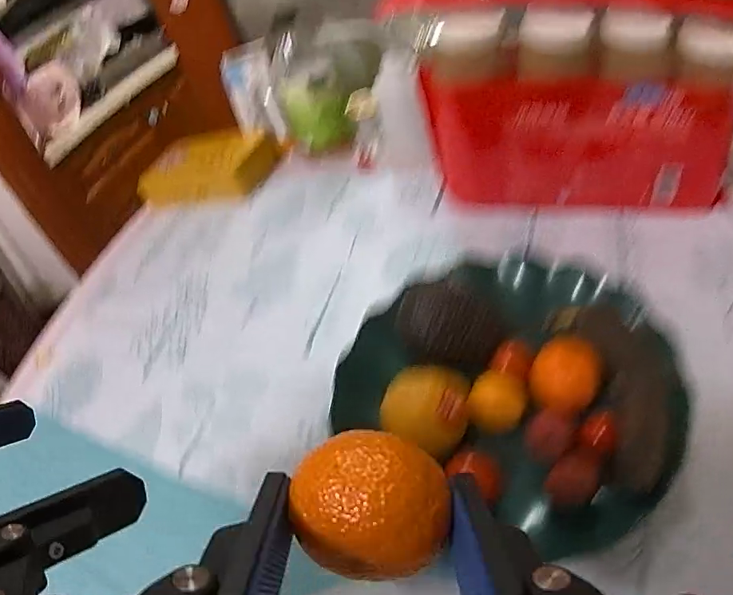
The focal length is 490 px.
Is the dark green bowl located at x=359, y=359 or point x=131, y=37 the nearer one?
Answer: the dark green bowl located at x=359, y=359
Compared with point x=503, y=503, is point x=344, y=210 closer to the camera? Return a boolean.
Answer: false
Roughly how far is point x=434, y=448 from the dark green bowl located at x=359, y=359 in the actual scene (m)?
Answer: 0.10 metres
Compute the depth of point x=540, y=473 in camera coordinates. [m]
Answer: 0.27 metres
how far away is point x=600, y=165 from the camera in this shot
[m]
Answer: 0.38 metres
